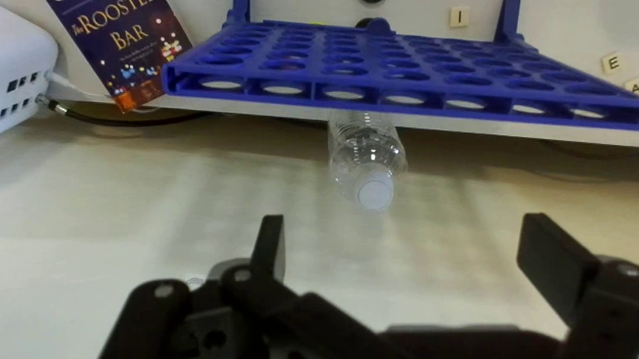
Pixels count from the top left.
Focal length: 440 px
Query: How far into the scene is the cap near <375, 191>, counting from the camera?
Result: 31.6 centimetres
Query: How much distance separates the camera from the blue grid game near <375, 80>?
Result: 22.8 centimetres
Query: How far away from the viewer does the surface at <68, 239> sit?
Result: 34.5 centimetres
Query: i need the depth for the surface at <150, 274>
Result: 32.3 centimetres
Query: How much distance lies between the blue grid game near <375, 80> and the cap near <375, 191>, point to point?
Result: 10.8 centimetres
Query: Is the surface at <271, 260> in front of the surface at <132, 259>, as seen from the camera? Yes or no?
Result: Yes
